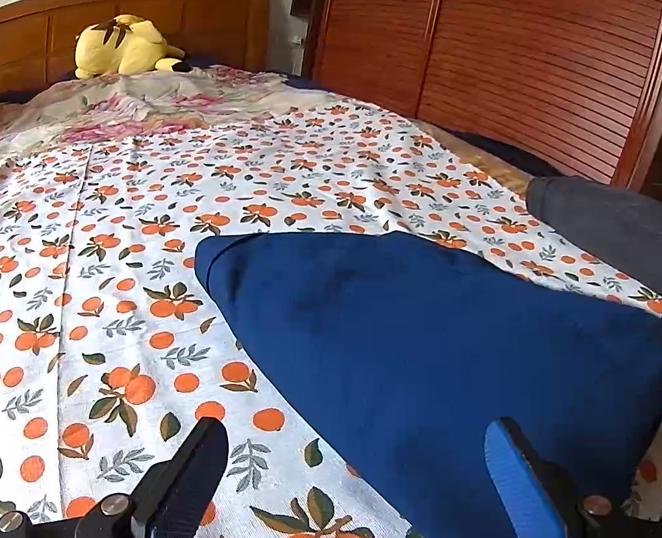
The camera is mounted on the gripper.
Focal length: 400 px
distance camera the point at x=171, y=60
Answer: 125.7 cm
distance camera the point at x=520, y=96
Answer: 81.7 cm
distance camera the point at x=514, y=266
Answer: 43.5 cm
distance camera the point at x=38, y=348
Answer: 25.3 cm
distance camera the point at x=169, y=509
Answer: 6.8 cm
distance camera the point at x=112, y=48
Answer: 114.9 cm
